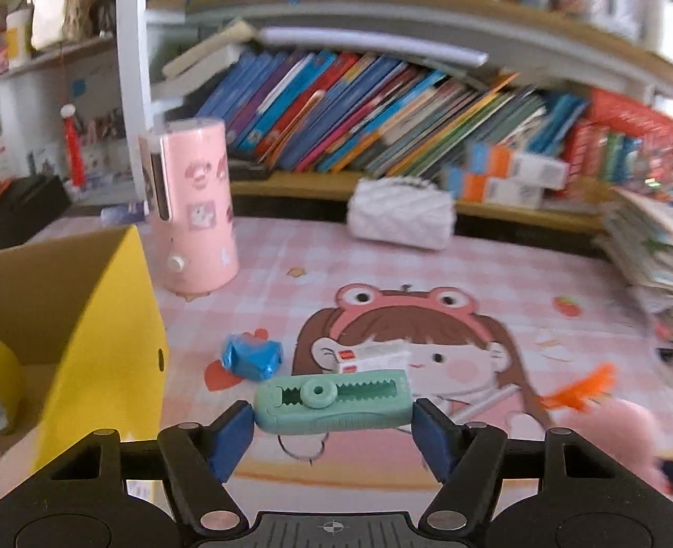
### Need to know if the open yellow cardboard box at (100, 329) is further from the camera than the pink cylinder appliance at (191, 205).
no

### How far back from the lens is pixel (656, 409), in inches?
9.6in

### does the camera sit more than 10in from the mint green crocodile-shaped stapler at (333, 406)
no

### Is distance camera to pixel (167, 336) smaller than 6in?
no

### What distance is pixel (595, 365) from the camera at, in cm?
29.6cm

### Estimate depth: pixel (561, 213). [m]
0.509m

